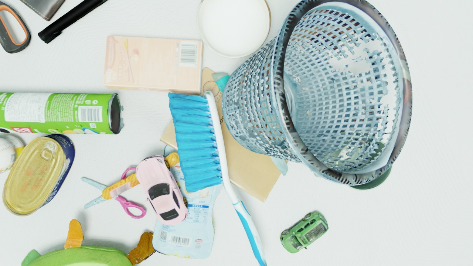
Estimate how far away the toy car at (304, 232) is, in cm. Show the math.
Opposite edges: (283, 247), (324, 218)
True size ≈ 8.9 cm
Size in the image = √((324 - 283)² + (247 - 218)²) = 50 px
Focal length ≈ 340 px
Depth = focal length · true size / size in the image = 340 · 8.9 / 50 = 60.5 cm
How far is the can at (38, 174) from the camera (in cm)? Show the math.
Opposite edges: (62, 134), (13, 213)
True size ≈ 16.0 cm
Size in the image = √((62 - 13)² + (213 - 134)²) = 93 px
Depth = focal length · true size / size in the image = 340 · 16.0 / 93 = 58.5 cm
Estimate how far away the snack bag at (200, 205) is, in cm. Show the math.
Opposite edges: (178, 163), (157, 251)
True size ≈ 15.8 cm
Size in the image = √((178 - 157)² + (251 - 163)²) = 90 px
Depth = focal length · true size / size in the image = 340 · 15.8 / 90 = 59.7 cm
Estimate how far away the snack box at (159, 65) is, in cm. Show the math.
Opposite edges: (104, 61), (201, 67)
True size ≈ 16.0 cm
Size in the image = √((201 - 104)² + (67 - 61)²) = 97 px
Depth = focal length · true size / size in the image = 340 · 16.0 / 97 = 56.1 cm
